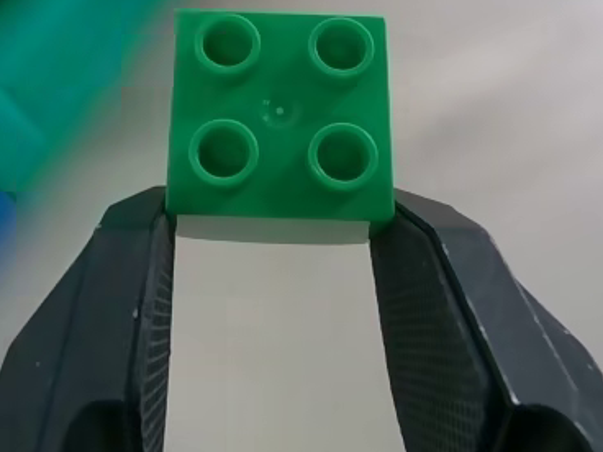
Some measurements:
**Question:** From this vantage point, how far off is the green block at [277, 118]? Round it.
**Answer:** around 9 cm

**Question:** Please give distance of the green block at [277, 118] from point [33, 331]. Round it.
**Answer:** around 4 cm

**Question:** Depth order question: does point [305, 108] come after point [33, 331] going away from the camera?
**Answer:** yes

**Question:** How far away does point [290, 223] sit from the point where this was shot? Round it.
**Answer:** around 9 cm

**Question:** Point [330, 236] and point [480, 261]: which one is nearer to the camera?
**Answer:** point [480, 261]

